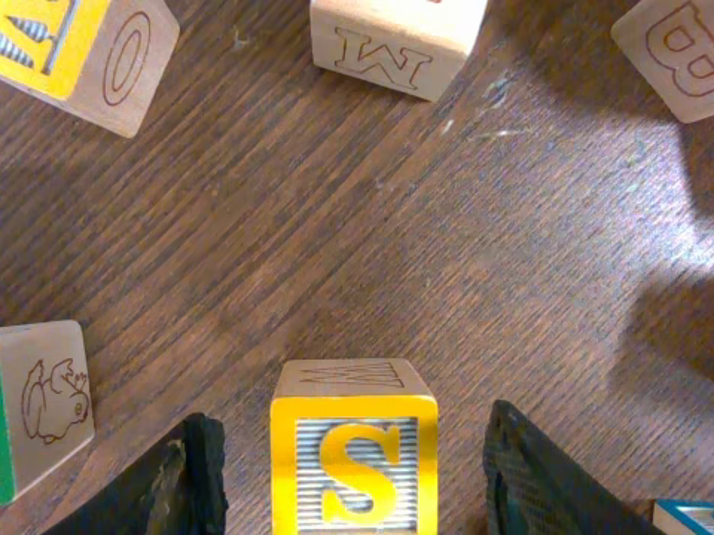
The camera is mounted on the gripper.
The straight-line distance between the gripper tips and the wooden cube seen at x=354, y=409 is 1.3 cm.
